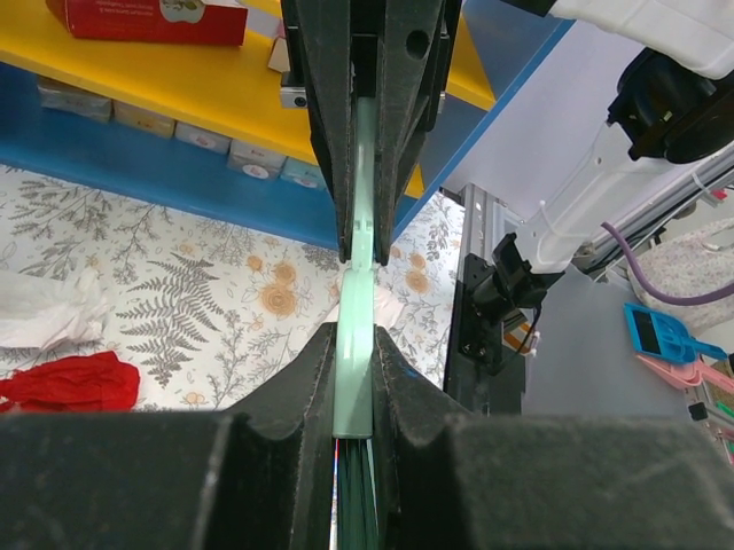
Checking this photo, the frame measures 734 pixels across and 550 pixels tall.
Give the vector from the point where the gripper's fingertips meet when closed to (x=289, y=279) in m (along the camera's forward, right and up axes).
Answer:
(0.413, -0.084, 0.018)

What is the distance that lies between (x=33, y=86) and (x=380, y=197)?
1.854 ft

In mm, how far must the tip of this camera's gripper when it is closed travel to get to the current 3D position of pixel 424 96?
109

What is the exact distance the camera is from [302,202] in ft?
2.072

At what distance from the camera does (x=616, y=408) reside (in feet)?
2.333

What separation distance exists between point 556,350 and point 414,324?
27.5 cm

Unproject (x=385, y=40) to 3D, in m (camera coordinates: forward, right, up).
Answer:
(0.156, 0.010, 0.083)

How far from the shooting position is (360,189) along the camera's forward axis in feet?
0.570

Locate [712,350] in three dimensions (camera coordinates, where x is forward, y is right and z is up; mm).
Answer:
(884, 706, -141)

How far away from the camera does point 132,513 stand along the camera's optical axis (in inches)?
1.18

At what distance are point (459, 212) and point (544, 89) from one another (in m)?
0.239

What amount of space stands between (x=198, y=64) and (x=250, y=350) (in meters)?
0.313

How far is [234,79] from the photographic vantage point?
0.493 metres

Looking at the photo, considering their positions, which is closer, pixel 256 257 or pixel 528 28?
pixel 528 28

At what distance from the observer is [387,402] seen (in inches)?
3.29

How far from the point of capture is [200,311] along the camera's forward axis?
485 mm

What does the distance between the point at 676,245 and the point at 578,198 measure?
55.9cm

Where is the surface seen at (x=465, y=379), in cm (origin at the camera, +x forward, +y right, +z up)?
(60.0, 14.3, -13.4)

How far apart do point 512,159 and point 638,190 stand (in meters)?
0.403

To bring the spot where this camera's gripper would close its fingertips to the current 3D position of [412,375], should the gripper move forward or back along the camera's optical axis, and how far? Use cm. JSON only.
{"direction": "back", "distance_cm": 5.2}

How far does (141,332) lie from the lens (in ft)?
1.459

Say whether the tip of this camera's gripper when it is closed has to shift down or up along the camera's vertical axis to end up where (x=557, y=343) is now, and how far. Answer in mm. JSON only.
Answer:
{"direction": "down", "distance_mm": 87}

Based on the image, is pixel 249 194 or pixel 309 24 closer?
pixel 309 24

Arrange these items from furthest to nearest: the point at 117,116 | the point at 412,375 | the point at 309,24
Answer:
1. the point at 117,116
2. the point at 309,24
3. the point at 412,375

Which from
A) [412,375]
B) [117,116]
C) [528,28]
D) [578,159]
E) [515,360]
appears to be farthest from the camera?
[578,159]

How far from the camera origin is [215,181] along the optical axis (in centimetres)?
58.3

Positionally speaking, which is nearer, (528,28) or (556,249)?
(528,28)
